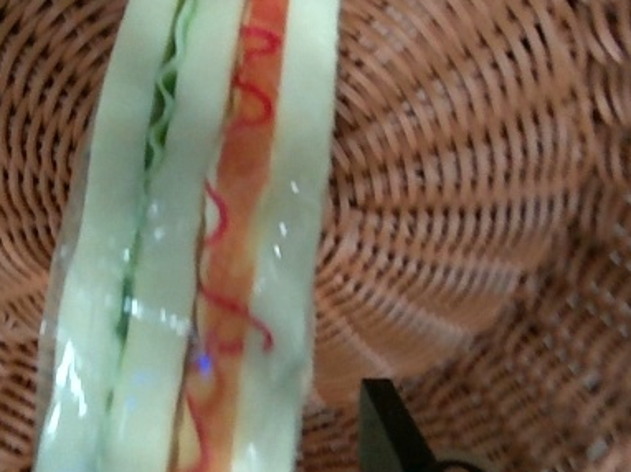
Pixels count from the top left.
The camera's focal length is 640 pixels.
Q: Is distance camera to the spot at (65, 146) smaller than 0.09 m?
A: no
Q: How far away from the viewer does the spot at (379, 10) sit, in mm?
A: I'd say 164 mm.
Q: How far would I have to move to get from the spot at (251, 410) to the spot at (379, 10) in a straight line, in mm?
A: That's roughly 104 mm.
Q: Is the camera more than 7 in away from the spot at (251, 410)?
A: no
